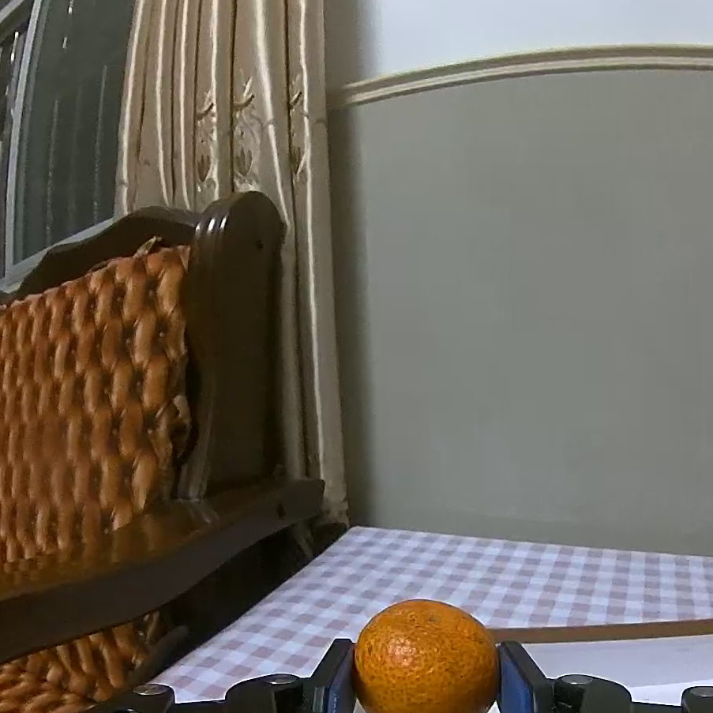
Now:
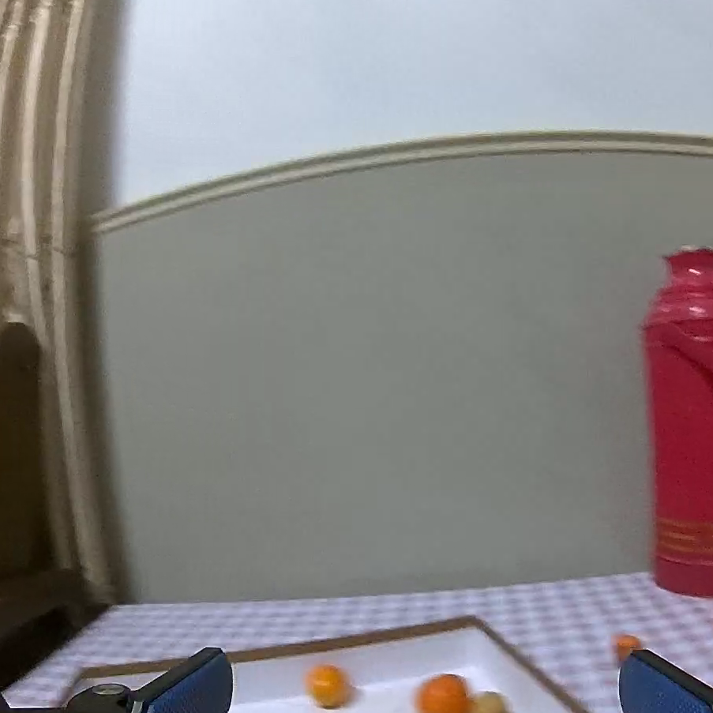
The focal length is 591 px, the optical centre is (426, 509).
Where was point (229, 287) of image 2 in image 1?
[524, 177]
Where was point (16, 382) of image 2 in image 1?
[250, 259]
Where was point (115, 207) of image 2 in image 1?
[373, 77]
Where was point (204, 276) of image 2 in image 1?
[492, 161]
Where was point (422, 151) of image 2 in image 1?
out of view
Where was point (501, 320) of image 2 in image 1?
out of view
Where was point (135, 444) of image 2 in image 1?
[394, 344]
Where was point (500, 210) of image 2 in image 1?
out of view
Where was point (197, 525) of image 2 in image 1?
[463, 444]
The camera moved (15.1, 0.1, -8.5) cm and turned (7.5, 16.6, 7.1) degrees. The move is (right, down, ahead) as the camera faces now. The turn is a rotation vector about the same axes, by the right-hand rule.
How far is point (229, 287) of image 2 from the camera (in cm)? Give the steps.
Same point in image 1: (524, 177)
Lens distortion: too large to triangulate
Depth: about 70.2 cm
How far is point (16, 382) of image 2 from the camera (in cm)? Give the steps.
Same point in image 1: (250, 259)
Lens distortion: too large to triangulate
Depth: about 62.3 cm
